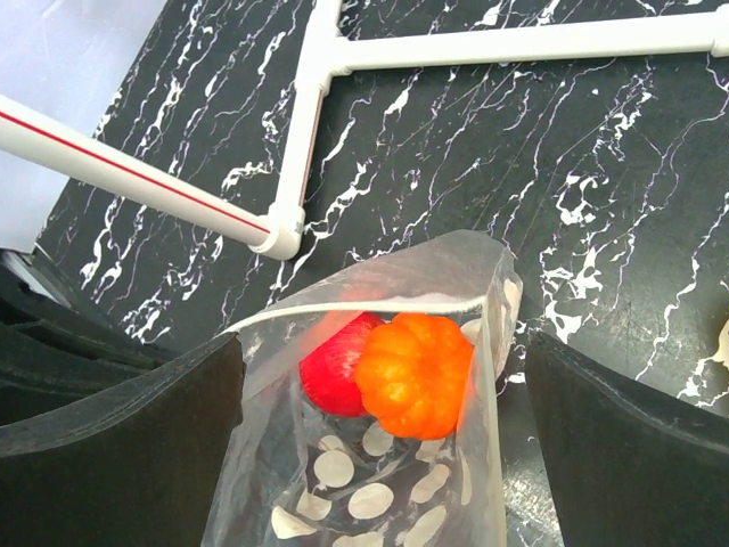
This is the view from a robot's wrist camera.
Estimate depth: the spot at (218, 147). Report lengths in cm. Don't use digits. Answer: fifty-five centimetres
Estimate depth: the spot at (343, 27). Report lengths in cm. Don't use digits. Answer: fifty centimetres
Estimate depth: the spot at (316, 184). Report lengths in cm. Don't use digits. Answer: forty-eight centimetres
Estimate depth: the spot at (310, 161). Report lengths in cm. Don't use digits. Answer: forty-seven centimetres
